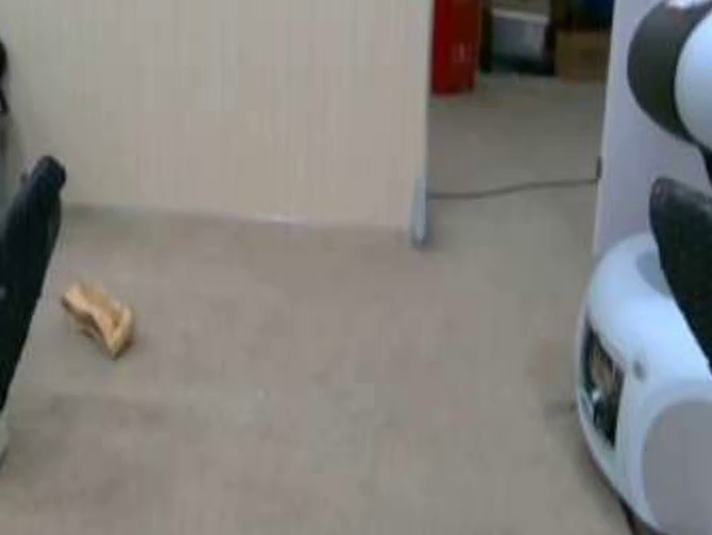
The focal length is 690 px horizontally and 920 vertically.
Depth to pixel 529,142, please. (Unit: feet) No need to be exact.
9
Can you tell how much farther the camera is from pixel 285,256 than from pixel 570,356 in feet? No need to be exact.
1
Which sits closer to the camera, pixel 420,383 or pixel 29,90, in this frame?
pixel 420,383
Not the pixel distance, the real one: how far is pixel 570,356 from pixel 420,383 in feet? No need to be exact.
1
Roughly how far is pixel 129,161 from pixel 285,256 in the actual scene in feet? No need to be exact.
2
Which sits closer to the camera, pixel 129,161 or pixel 193,528, in this frame?
pixel 193,528
